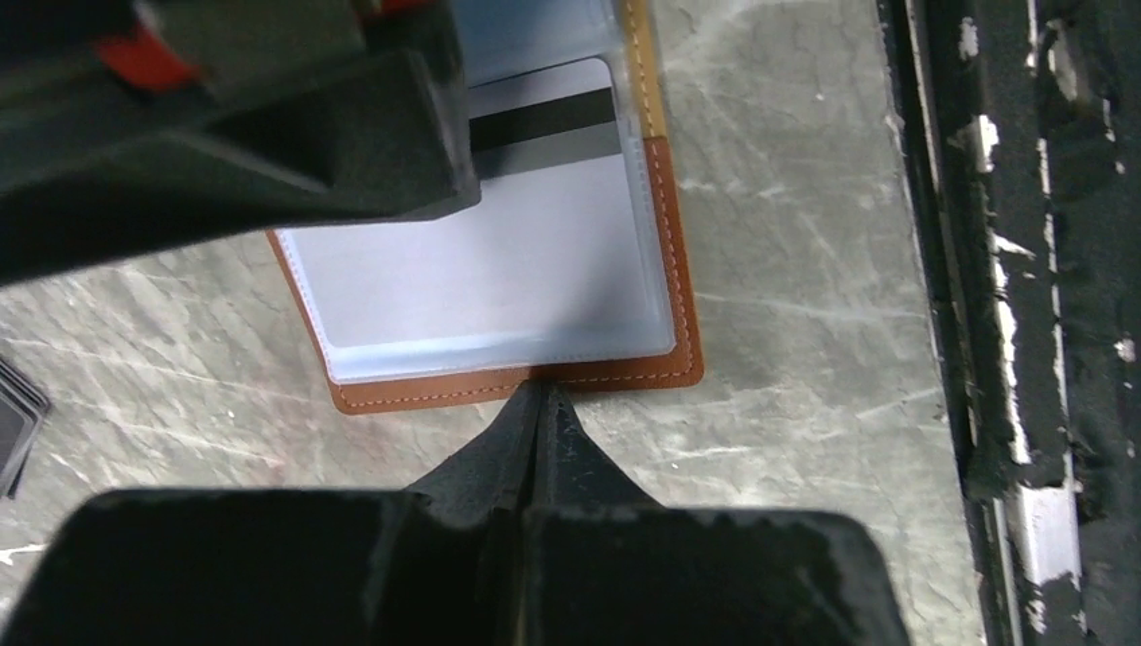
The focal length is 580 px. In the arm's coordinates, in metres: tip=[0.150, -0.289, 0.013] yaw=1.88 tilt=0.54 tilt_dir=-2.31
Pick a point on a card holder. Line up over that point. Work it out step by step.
Card holder: pixel (536, 288)
Where the gripper would land: (550, 386)
Error right in the image: about -0.002 m
Error up in the image: about 0.028 m
Image right, in the arm's axes = (cos(yaw), sin(yaw)) = (cos(1.88), sin(1.88)) = (-0.304, 0.953)
Image up, in the arm's axes = (-sin(yaw), cos(yaw)) = (-0.953, -0.304)
Move = error right * image right + error up * image up = -0.002 * (-0.304, 0.953) + 0.028 * (-0.953, -0.304) = (-0.026, -0.010) m
New position = tip + move = (0.150, -0.289) + (-0.026, -0.010) = (0.124, -0.299) m
Distance to move = sqrt((-0.026)^2 + (-0.010)^2) = 0.028 m
Already lined up (within 0.02 m)? 0.028 >= 0.02, so no
